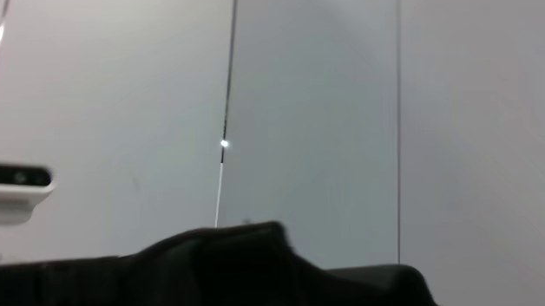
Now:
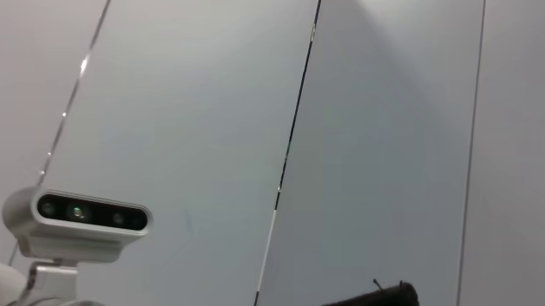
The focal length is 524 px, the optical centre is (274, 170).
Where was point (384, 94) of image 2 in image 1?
[319, 38]
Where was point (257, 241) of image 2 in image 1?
[207, 195]
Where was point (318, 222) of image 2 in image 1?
[265, 170]
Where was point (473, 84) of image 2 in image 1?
[403, 21]
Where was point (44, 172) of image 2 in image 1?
out of view
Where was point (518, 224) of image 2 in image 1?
[450, 153]
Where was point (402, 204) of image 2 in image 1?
[343, 144]
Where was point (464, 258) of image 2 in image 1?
[403, 190]
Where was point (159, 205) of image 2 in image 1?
[103, 168]
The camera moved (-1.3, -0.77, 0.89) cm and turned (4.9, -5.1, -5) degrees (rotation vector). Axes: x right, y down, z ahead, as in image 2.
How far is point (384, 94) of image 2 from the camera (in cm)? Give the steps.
In image 1: (319, 38)
Lens distortion: small
Without the rotation = (319, 38) rotated by (-4.9, 5.1, 5) degrees = (375, 90)
Parallax in x = 375 - 384 = -9 px, too small to triangulate
Estimated depth: about 86.8 cm
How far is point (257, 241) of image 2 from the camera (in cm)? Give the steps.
In image 1: (207, 195)
Lens distortion: small
Without the rotation = (207, 195) rotated by (-4.9, 5.1, 5) degrees = (250, 236)
Parallax in x = 250 - 257 = -7 px, too small to triangulate
Estimated depth: about 92.8 cm
